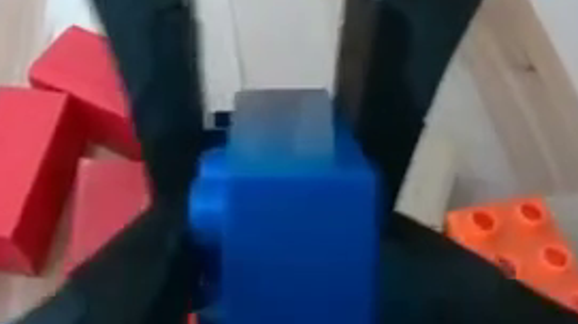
[INFO] which nearer the point at (56, 222) or the point at (380, 105): the point at (380, 105)
[INFO] which nearer the point at (320, 128) or the point at (572, 20): the point at (320, 128)
[INFO] which nearer the point at (530, 131) or the point at (246, 246): the point at (246, 246)
[INFO] estimated 3D distance, the point at (56, 222) to the point at (312, 28): 0.140 meters
[INFO] the point at (312, 28) distance to camera: 0.307 meters
